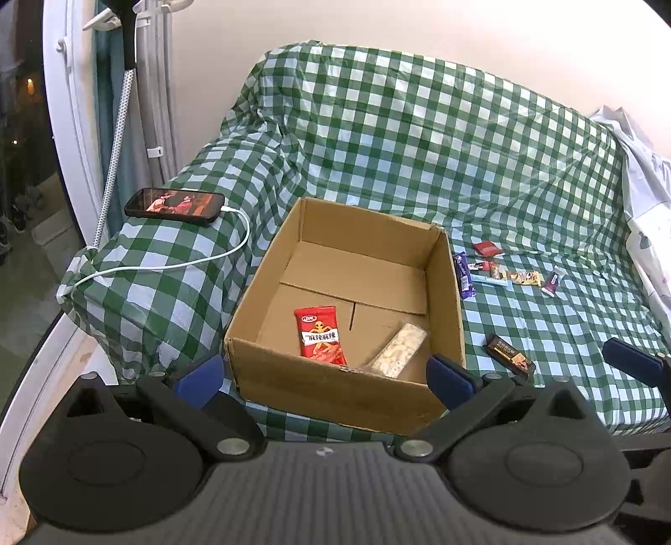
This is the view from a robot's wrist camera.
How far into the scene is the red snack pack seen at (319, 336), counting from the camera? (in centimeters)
I'd say 45.6 cm.

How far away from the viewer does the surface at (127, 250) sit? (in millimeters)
357 mm, roughly.

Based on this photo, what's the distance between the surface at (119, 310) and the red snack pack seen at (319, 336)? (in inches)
Roughly 11.0 in.

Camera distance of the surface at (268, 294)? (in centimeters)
Somewhere near 47.8 cm.

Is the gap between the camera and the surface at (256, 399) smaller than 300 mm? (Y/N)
N

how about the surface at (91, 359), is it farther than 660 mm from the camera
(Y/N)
Y

